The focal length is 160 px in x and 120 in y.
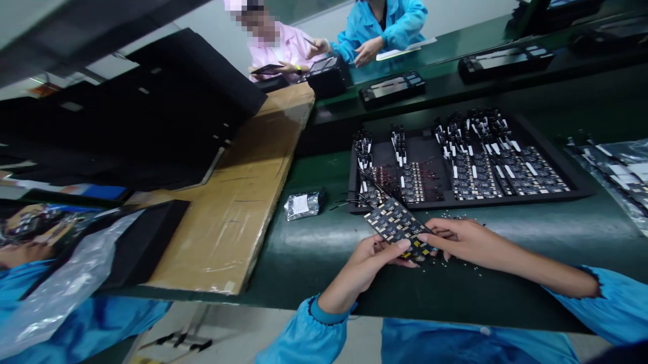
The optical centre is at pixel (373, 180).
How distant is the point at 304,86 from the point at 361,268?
1.256 meters

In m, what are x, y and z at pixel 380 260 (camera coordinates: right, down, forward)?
(0.010, 0.161, 0.240)

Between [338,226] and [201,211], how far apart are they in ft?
1.675

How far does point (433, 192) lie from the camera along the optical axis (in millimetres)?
342

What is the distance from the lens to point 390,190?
0.348 meters

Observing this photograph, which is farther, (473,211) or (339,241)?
(339,241)

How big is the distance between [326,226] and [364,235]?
103 millimetres

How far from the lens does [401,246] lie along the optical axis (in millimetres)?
249

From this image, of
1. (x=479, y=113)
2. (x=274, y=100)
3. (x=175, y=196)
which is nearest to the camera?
(x=479, y=113)

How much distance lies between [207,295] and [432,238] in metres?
0.540

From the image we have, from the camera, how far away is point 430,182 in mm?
356

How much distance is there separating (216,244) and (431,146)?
2.238 feet

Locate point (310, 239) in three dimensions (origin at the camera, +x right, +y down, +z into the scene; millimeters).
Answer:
(-152, 186, 378)

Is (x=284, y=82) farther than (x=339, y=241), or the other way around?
(x=284, y=82)

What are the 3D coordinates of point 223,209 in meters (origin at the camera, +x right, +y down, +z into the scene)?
(-0.473, 0.121, 0.495)

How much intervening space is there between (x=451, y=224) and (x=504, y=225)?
0.134m

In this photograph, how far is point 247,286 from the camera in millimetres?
354

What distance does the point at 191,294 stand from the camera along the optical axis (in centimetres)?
37.3

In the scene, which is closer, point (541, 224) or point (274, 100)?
point (541, 224)

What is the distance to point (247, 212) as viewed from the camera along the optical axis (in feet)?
1.509

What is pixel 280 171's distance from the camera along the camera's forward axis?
52.0 cm

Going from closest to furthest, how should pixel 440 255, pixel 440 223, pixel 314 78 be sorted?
pixel 440 223
pixel 440 255
pixel 314 78

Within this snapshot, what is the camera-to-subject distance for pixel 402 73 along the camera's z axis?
0.664m
